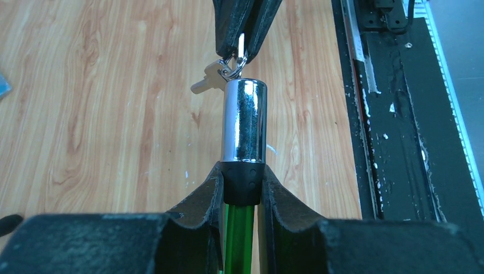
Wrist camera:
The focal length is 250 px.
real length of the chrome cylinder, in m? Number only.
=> 0.037
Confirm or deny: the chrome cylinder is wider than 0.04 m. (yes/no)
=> No.
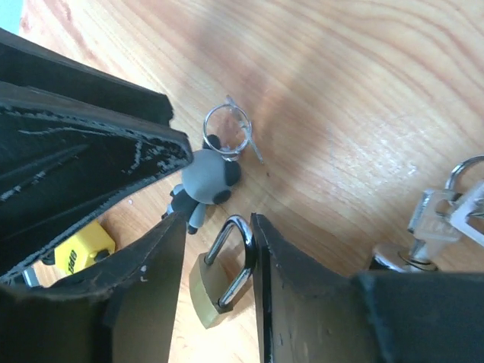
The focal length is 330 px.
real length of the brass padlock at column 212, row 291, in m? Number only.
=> 0.047
